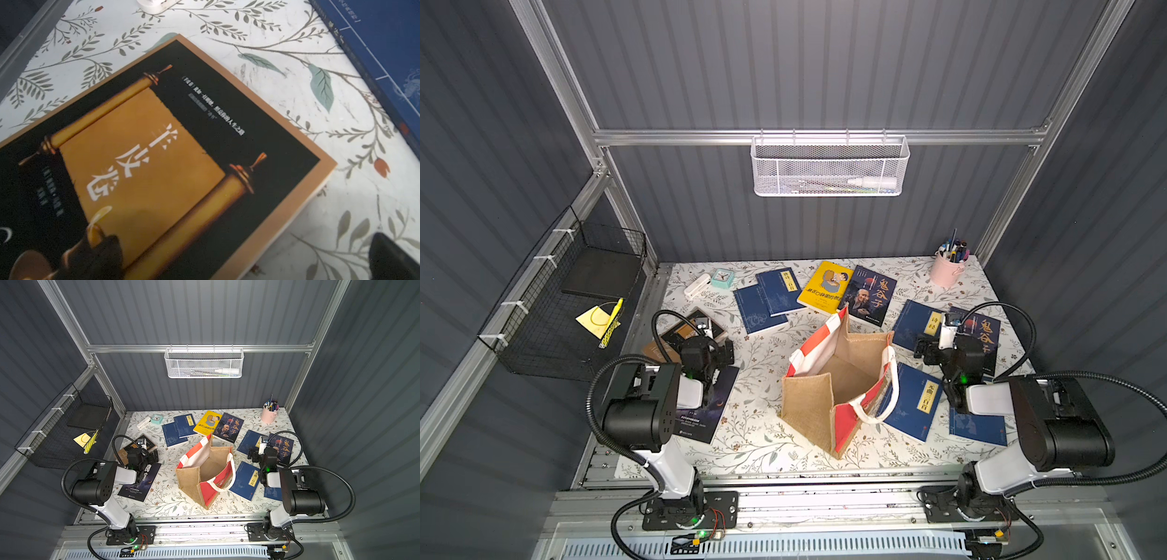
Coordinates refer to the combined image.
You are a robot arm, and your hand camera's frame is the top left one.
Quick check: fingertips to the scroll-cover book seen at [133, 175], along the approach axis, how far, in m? The scroll-cover book seen at [133, 175]: 0.035 m.
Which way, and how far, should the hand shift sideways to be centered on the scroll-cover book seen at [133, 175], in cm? About 5.5 cm to the left.
